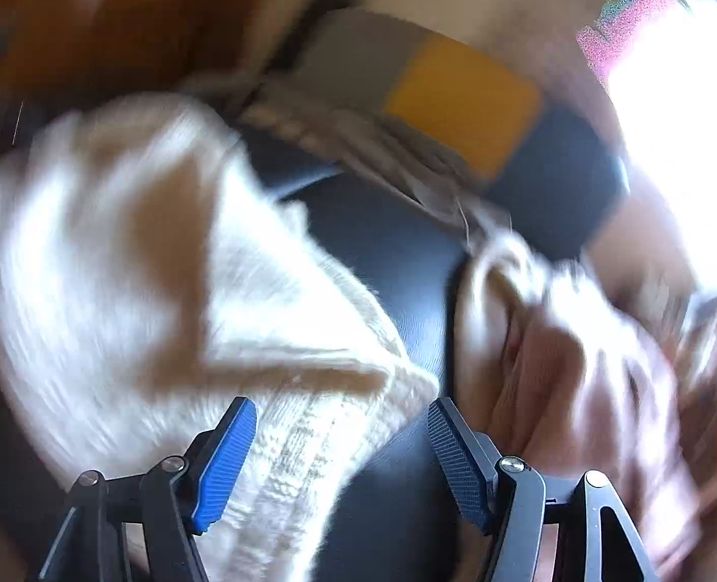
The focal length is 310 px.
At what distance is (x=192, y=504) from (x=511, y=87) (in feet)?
3.25

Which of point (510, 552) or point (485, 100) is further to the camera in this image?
point (485, 100)

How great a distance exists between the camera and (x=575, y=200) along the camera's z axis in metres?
0.70

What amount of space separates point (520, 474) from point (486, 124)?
890 millimetres

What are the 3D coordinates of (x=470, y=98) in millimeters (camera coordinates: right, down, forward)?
(315, -538, 715)

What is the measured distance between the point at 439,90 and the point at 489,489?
93.6 cm

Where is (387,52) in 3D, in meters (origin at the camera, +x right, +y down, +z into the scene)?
(0.097, -0.720, 0.739)

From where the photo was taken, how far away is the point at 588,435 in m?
0.17

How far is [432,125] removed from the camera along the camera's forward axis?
0.78m

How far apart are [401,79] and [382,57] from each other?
10.1cm

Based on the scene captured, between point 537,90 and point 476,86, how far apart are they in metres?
0.18

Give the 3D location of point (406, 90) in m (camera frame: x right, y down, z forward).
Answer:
(0.143, -0.579, 0.764)

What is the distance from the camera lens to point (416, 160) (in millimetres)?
746

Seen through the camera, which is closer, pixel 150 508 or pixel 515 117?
pixel 150 508

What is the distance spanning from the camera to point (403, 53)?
0.73 meters

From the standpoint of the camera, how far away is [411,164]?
2.413ft

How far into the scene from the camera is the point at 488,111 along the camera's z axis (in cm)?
70.9

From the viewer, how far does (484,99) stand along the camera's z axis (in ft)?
2.30

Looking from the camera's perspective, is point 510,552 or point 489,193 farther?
point 489,193

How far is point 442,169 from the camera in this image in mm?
743

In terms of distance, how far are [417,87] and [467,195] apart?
0.35 metres
